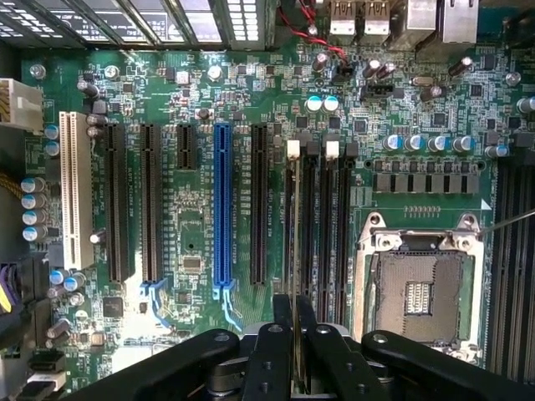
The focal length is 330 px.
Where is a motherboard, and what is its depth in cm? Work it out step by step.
Position in the image: (220, 181)
Edges: (42, 220), (494, 203)
Size in pixels = sqrt((494 - 42)^2 + (220 - 203)^2) = 452 px
True size ≈ 26.5 cm
Depth = focal length * true size / size in pixels = 330 * 26.5 / 452 = 19.3 cm
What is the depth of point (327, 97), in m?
0.179
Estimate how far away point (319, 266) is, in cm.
19.2
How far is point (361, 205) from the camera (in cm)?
19.2
